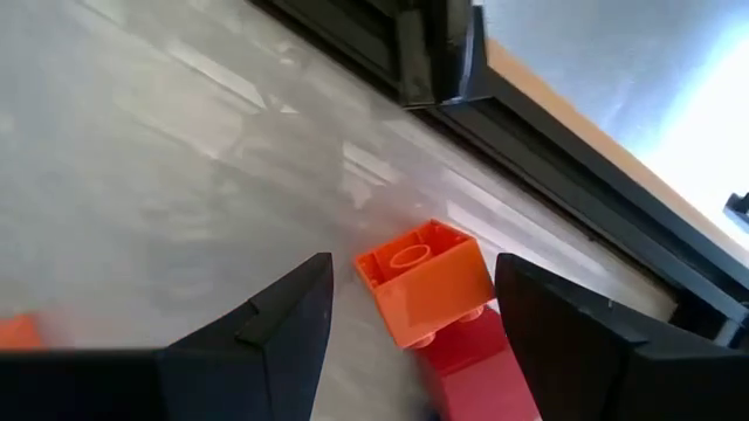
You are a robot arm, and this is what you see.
Operator: Should the gripper translate right or left in the image frame to decrease separation from the red block at (x=476, y=386)?
Options: right | left
Robot: right
Operator: With respect to the picture, does the small orange block at (x=425, y=274) head down or up to reach the red block at (x=476, y=386)?
Options: up | down
Robot: down
